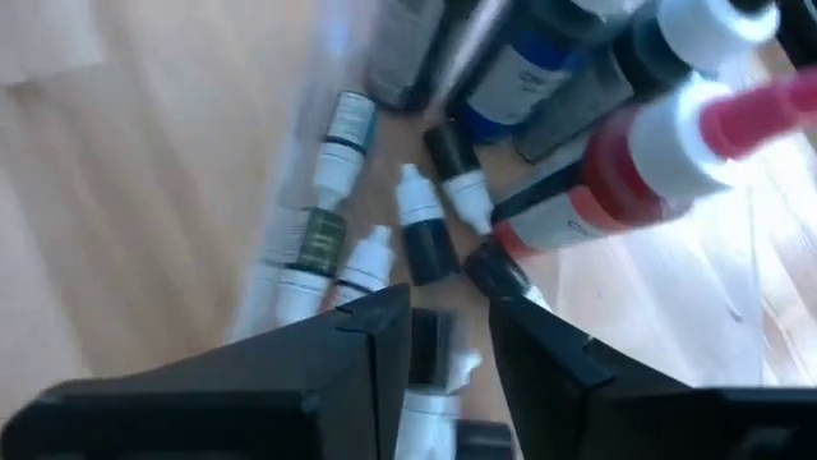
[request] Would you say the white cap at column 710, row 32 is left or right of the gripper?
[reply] Right!
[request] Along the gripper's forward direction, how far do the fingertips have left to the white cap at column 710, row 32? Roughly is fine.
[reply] 0.03 metres along the approach axis.
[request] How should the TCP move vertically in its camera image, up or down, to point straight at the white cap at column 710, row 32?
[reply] Shift up, then it points at the white cap at column 710, row 32.
